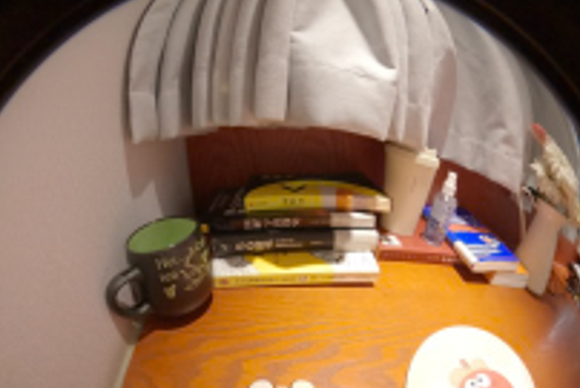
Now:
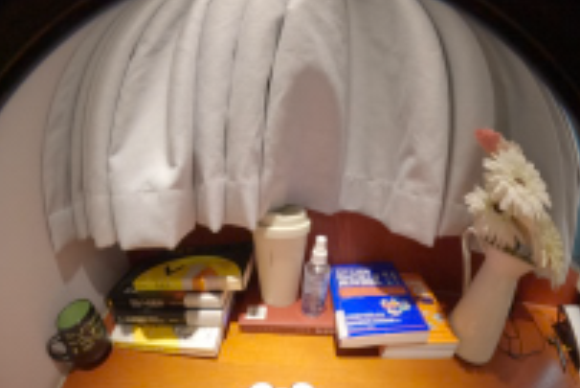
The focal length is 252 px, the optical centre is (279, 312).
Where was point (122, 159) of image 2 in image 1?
[312, 38]
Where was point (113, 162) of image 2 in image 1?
[298, 36]
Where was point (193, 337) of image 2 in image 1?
[348, 261]
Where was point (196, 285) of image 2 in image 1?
[341, 203]
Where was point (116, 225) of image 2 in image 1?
[304, 97]
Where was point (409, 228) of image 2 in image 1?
[504, 178]
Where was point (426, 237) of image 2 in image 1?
[515, 187]
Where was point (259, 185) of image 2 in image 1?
[428, 115]
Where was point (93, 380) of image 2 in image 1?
[198, 340]
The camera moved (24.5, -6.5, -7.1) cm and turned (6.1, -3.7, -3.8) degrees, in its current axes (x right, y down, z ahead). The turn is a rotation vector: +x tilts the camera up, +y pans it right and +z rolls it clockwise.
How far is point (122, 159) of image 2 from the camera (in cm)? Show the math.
Match in image 1: (312, 38)
Lens distortion: too large to triangulate
Estimated depth ≈ 21.1 cm
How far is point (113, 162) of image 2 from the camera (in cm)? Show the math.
Match in image 1: (298, 36)
Lens distortion: too large to triangulate
Estimated depth ≈ 21.0 cm
